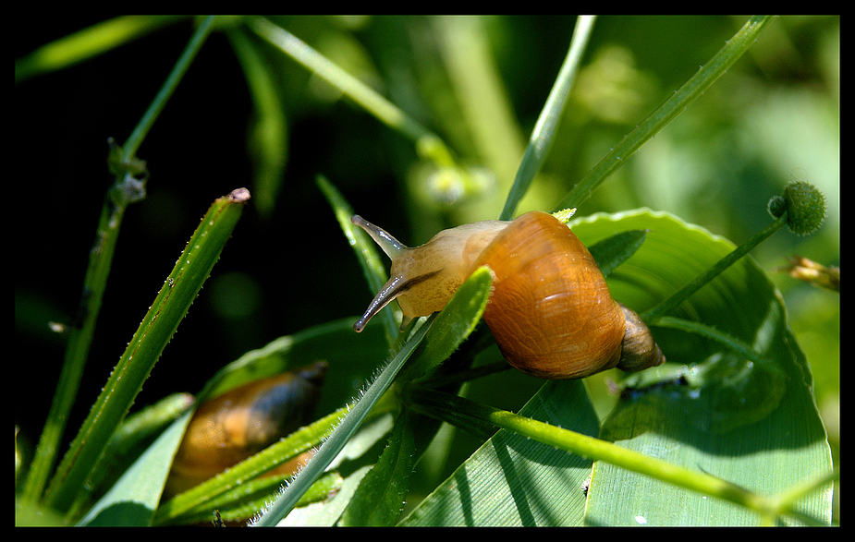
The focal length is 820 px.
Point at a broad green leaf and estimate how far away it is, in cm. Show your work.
Location: (665, 413)
Endpoints: (407, 523), (787, 328)
Size in pixels = sqrt((787 - 407)^2 + (523 - 328)^2) = 427 px
True size ≈ 3.2 cm
Depth = focal length * true size / size in pixels = 820 * 3.2 / 427 = 6.1 cm
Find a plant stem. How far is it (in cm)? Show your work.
Location: (99, 279)
Endpoints: (25, 497), (210, 17)
Size in pixels = sqrt((210 - 25)^2 + (497 - 17)^2) = 514 px
True size ≈ 4.3 cm
Depth = focal length * true size / size in pixels = 820 * 4.3 / 514 = 6.9 cm
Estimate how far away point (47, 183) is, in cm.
9.4
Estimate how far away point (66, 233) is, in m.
0.093
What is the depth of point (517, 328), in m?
0.057
